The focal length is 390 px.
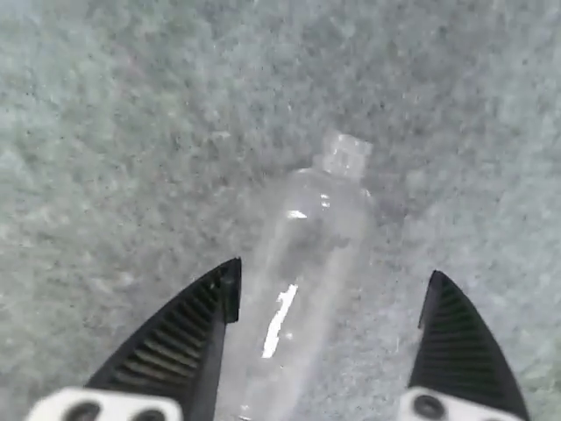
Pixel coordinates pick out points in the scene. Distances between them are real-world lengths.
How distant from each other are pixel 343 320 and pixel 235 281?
85 millimetres

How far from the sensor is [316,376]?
194 mm

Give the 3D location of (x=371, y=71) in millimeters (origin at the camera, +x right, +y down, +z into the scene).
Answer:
(33, -56, 159)

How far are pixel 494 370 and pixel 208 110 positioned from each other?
0.13 m

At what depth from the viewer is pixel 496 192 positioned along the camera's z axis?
18.0 cm

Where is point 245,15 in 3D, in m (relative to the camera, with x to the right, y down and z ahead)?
(-0.016, -0.073, 0.148)

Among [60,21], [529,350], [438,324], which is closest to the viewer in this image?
[438,324]

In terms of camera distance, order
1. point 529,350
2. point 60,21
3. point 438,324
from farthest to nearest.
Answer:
point 529,350, point 60,21, point 438,324

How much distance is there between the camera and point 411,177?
173 mm

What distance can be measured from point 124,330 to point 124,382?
102mm

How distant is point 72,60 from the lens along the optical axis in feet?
0.48

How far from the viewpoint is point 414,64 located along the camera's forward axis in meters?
0.16

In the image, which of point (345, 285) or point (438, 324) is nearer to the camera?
point (438, 324)

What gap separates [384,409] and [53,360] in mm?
159

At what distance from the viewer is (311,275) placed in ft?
0.59

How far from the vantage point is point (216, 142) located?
0.520 ft

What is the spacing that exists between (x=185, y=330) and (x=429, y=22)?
0.14 m

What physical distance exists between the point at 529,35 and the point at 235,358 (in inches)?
7.47

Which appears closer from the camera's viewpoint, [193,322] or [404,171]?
[193,322]

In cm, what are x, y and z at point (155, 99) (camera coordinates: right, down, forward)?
(-5.1, -4.3, 15.2)

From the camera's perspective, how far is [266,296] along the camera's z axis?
7.05 inches

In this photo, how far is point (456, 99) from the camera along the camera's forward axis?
0.17 meters
